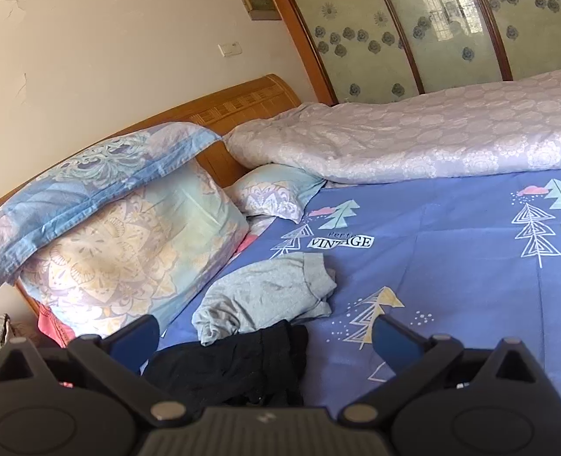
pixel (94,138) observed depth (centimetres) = 103.4
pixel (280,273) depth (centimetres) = 62.5
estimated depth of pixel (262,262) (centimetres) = 69.0
